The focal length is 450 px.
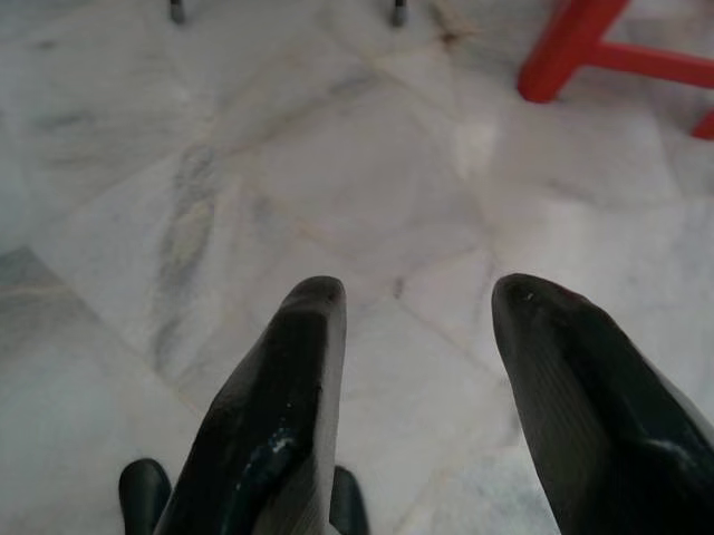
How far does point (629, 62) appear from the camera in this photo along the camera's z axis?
0.750 meters

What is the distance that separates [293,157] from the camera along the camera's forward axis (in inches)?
32.37

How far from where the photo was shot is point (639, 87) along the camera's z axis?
2.871ft

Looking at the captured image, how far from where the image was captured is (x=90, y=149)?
33.08 inches

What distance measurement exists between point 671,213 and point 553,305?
93.5 centimetres

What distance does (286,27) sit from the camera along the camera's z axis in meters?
0.888

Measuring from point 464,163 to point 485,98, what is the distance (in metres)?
0.144

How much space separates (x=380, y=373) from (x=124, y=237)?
1.613 ft

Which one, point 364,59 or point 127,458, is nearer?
point 127,458

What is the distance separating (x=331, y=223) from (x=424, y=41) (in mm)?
421

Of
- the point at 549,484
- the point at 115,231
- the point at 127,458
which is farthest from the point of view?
the point at 115,231

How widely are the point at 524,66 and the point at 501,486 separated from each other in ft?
2.330

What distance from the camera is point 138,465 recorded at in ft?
2.185

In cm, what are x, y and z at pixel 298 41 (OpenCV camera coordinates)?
(-11.0, -43.0, 88.2)

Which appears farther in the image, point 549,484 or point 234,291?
point 234,291

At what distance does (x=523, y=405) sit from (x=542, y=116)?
2.944 ft

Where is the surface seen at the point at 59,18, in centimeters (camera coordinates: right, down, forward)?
(-57.9, -47.9, 89.3)

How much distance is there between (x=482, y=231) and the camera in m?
0.794

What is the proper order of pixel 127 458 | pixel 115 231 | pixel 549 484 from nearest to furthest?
pixel 549 484, pixel 127 458, pixel 115 231

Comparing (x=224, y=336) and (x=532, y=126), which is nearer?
(x=224, y=336)

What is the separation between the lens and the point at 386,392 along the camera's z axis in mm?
690

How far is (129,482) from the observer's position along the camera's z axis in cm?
65.2

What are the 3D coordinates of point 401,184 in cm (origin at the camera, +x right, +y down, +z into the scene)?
(8.3, -13.9, 81.5)
